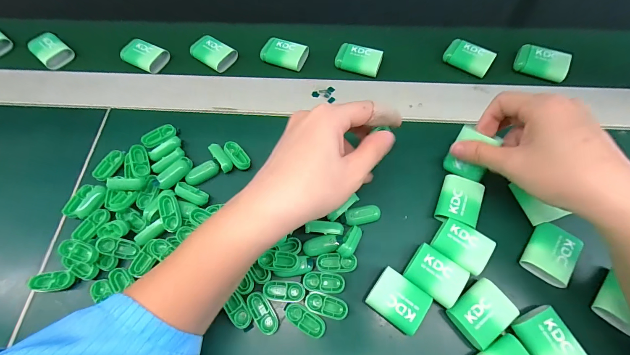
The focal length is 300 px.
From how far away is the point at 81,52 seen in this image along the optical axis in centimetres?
38.5

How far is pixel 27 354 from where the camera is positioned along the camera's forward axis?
0.503ft

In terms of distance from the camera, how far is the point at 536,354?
217 mm

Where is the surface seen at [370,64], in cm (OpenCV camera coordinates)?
(6.3, -12.8, 34.2)

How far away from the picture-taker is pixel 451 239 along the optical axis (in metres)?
0.251

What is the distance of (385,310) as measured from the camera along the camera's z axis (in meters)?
0.233

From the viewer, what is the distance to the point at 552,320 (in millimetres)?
223

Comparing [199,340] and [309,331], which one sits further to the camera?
[309,331]

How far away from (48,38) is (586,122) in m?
0.560

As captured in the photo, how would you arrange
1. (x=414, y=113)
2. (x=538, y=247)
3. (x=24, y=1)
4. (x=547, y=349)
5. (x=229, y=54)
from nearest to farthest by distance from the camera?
1. (x=547, y=349)
2. (x=538, y=247)
3. (x=414, y=113)
4. (x=229, y=54)
5. (x=24, y=1)

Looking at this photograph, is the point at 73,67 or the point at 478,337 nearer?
the point at 478,337

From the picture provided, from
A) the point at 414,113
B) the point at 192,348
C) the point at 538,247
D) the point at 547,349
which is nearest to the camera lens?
the point at 192,348

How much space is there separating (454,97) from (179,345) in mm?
334

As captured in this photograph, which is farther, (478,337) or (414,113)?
(414,113)

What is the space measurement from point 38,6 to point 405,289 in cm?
65.6

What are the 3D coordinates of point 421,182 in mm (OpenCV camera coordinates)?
(102, 5, 287)

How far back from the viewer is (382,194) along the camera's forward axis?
0.920ft

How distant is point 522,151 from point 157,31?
415 mm

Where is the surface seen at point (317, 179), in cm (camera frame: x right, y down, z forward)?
(0.1, 0.1, 18.6)

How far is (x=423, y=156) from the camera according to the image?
29.5 centimetres

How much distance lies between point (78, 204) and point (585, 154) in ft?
1.322

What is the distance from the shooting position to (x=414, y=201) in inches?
11.05

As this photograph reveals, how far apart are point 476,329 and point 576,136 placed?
0.151 metres
